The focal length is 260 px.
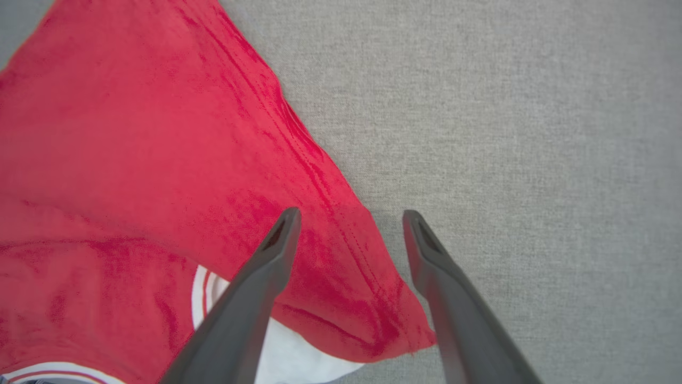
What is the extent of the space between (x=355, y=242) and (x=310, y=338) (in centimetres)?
5.7

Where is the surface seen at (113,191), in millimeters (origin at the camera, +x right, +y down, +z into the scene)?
(-133, 0, 150)

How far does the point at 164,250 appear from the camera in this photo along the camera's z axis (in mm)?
154

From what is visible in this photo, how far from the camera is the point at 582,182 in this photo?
0.147m

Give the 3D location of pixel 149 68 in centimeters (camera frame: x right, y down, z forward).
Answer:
(-11.6, -7.5, 15.6)

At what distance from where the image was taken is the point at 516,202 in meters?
0.148

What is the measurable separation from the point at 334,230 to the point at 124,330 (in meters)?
0.138

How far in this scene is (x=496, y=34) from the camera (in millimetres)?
152

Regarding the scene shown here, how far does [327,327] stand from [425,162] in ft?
0.351

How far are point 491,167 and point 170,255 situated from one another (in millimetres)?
196

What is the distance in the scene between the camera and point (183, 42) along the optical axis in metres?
0.154

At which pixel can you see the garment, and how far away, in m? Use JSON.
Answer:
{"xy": [133, 133], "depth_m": 0.154}

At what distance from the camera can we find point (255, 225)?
149 millimetres

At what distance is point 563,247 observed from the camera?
0.146 m

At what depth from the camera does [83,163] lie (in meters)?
0.152
